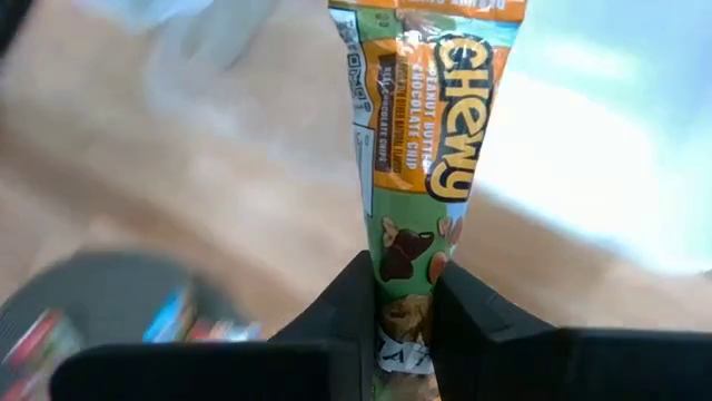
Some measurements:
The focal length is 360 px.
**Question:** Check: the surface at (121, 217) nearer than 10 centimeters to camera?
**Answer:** No.

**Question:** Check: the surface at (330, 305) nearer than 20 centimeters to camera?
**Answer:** Yes.

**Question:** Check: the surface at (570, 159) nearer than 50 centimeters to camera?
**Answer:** Yes.

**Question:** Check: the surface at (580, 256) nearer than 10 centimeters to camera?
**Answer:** No.

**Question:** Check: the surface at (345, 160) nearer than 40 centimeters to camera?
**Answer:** Yes.

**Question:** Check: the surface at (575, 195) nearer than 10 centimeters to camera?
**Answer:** No.

